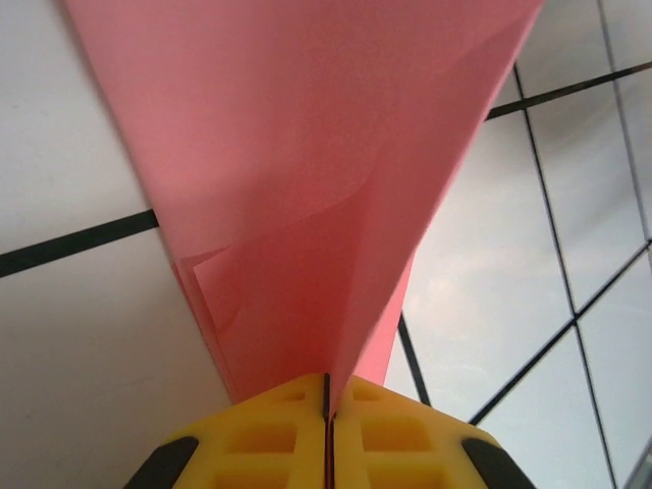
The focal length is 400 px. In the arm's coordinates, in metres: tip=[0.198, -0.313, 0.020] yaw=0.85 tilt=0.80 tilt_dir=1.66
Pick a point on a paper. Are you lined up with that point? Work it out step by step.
Paper: at (297, 132)
Where the gripper would land if lowered vertically: (299, 381)
Offset right in the image ≈ -0.001 m
Offset up in the image ≈ 0.067 m
Image right, in the arm's axes = (cos(yaw), sin(yaw)) = (cos(0.85), sin(0.85)) = (0.660, 0.751)
Image up, in the arm's axes = (-sin(yaw), cos(yaw)) = (-0.751, 0.660)
Move = offset right × image right + offset up × image up = -0.001 × (0.660, 0.751) + 0.067 × (-0.751, 0.660) = (-0.051, 0.043) m
Goal = tip + move = (0.198, -0.313) + (-0.051, 0.043) = (0.147, -0.270) m
Length of the move = √((-0.051)² + 0.043²) = 0.067 m
Lined up (within 0.02 m)? 0.067 ≥ 0.02, so no
